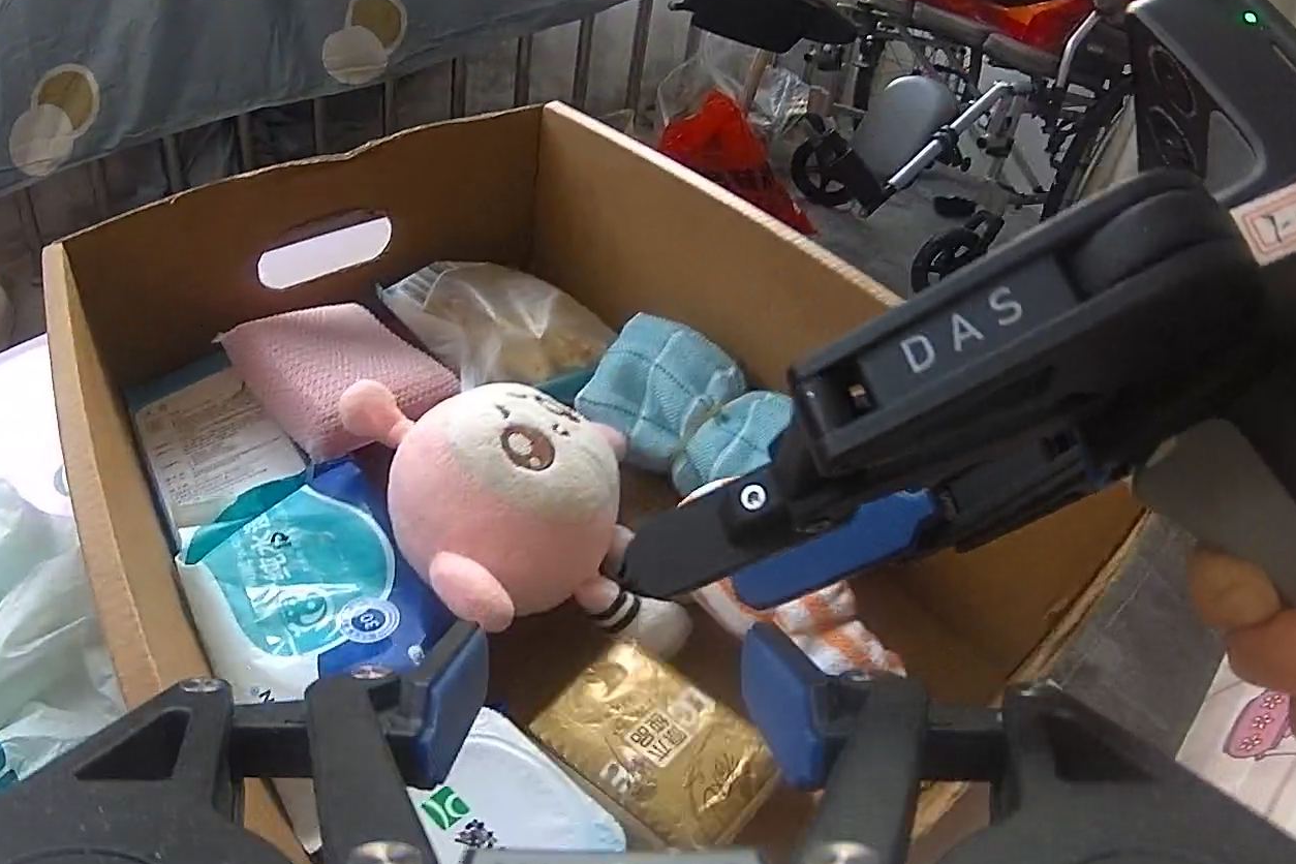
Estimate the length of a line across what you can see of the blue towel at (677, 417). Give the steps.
Actual size ≈ 6.7 cm
Opposite edges: (641, 467), (725, 353)
Apparent size = √((725 - 641)² + (467 - 353)²) = 142 px
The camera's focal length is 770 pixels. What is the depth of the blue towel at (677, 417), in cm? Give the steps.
Depth = focal length × actual size / apparent size = 770 × 6.7 / 142 = 36.3 cm
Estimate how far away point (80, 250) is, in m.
0.292
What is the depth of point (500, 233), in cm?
45.8
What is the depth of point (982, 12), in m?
1.199
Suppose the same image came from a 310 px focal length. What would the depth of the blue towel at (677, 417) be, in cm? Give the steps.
Depth = focal length × actual size / apparent size = 310 × 6.7 / 142 = 14.6 cm
